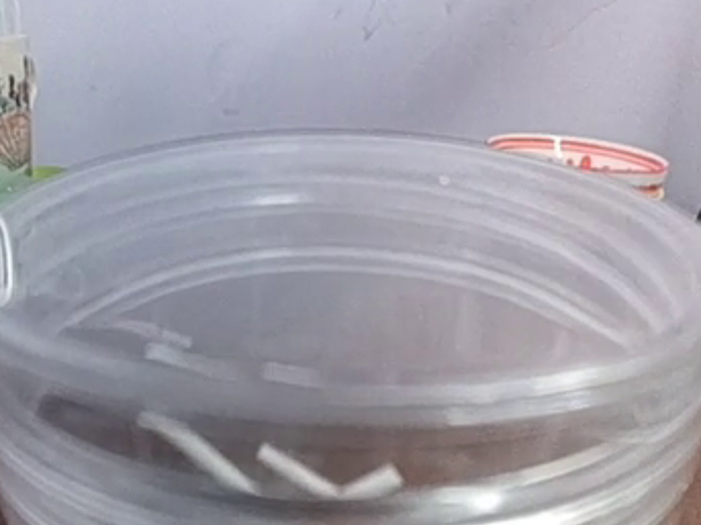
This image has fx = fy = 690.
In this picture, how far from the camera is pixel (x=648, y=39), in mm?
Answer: 545 millimetres.
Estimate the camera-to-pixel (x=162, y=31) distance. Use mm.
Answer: 622 millimetres.
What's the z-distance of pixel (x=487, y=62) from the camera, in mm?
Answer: 580 millimetres.
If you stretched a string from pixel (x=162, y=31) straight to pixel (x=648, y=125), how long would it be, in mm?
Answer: 455 millimetres.
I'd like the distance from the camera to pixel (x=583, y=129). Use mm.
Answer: 582 millimetres.
